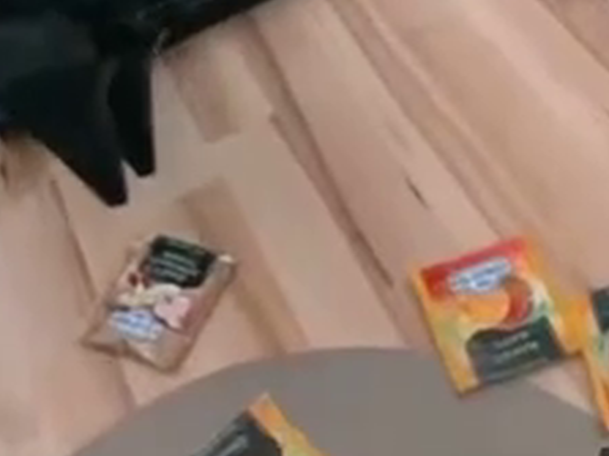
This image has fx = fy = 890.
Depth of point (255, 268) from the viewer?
48.9 cm.
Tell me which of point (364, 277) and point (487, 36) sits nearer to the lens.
Point (364, 277).
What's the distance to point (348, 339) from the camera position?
44.7 cm.
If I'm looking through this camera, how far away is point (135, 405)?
45.4 cm.
